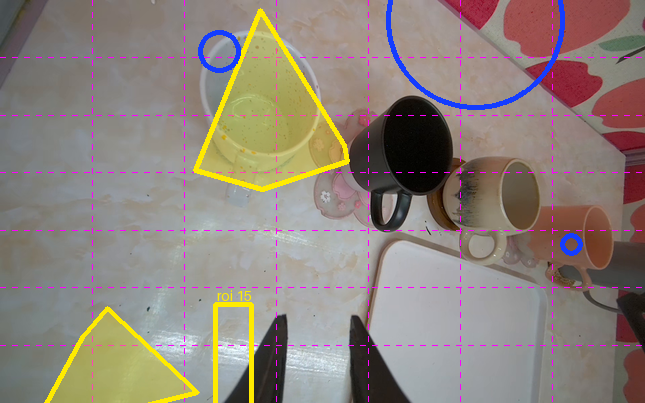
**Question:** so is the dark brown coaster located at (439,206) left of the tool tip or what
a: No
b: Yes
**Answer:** a

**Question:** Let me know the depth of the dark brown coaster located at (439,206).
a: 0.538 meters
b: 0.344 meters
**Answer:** b

